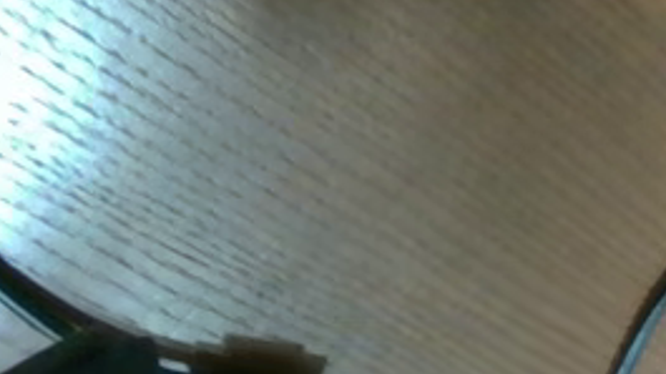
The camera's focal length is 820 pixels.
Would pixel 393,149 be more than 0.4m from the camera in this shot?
No
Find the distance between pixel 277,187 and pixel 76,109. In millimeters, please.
46mm
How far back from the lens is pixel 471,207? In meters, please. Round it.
0.20m
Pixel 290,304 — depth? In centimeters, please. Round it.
21cm
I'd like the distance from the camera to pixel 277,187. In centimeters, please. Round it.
20cm
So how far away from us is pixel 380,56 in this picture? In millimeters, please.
183mm
